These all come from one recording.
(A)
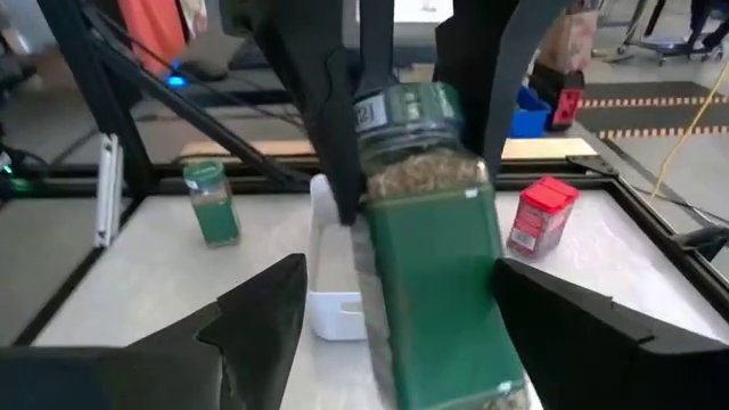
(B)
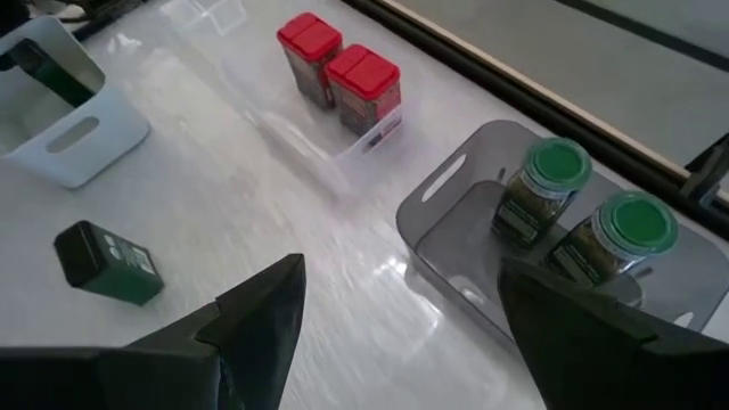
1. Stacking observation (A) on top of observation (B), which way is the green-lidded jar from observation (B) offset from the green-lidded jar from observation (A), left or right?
Right
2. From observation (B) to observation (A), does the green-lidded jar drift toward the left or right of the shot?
Left
